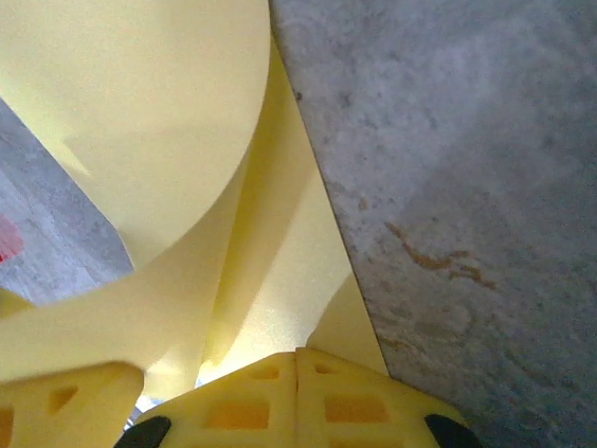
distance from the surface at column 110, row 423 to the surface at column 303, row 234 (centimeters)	7
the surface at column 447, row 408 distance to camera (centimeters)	7
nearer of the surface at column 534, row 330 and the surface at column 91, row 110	surface at column 534, row 330
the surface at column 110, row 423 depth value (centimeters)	10
